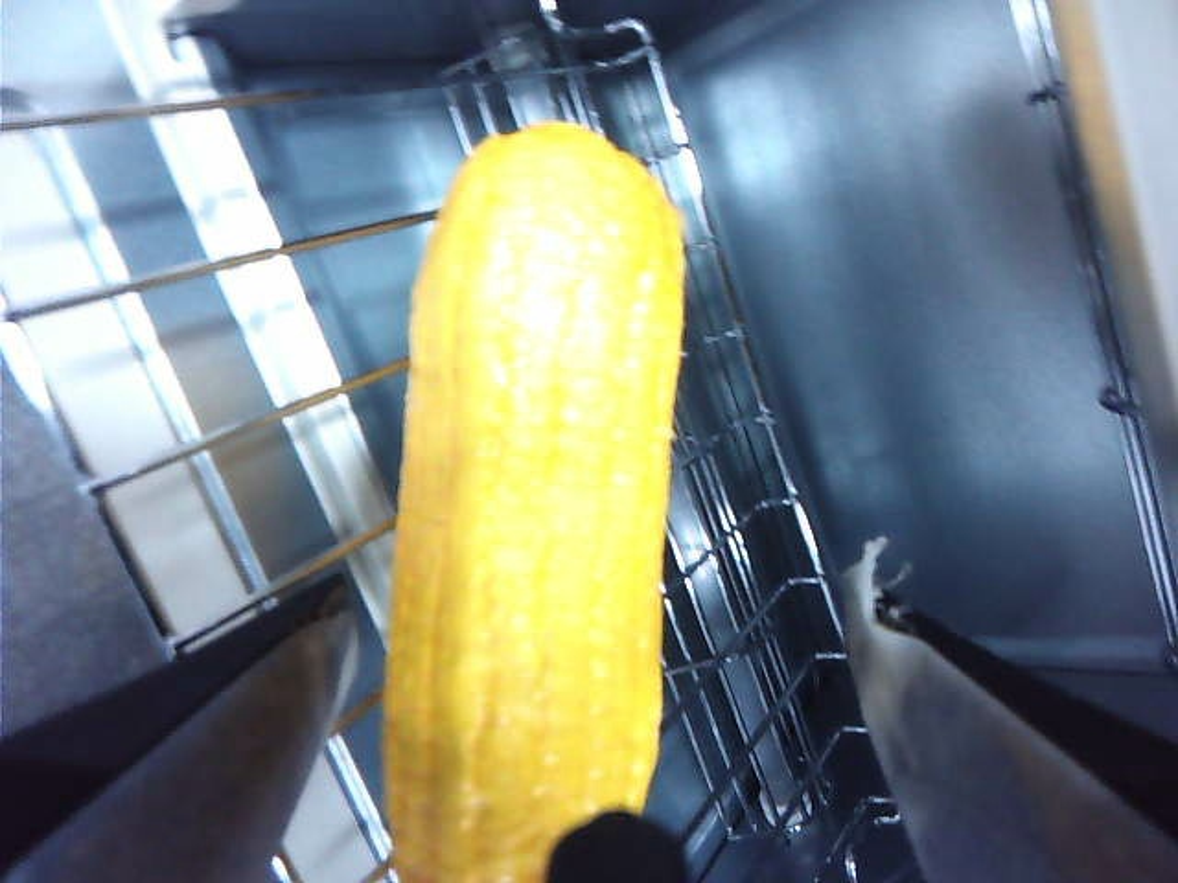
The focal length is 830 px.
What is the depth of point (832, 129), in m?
0.265
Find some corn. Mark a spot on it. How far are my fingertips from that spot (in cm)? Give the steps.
Where the fingertips would meet: at (602, 598), depth ≈ 13.4 cm
Corn: at (545, 330), depth ≈ 11.5 cm
Forward = object depth - fingertip depth = 11.5 - 13.4 = -1.9 cm
Right of the fingertips ≈ -0.8 cm
Down from the fingertips ≈ -4.1 cm
Straight-line distance = sqrt(forward^2 + right^2 + down^2) = sqrt((-1.9)^2 + (-0.8)^2 + (-4.1)^2) = 4.6 cm
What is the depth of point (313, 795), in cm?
19.0
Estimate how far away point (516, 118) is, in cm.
25.3
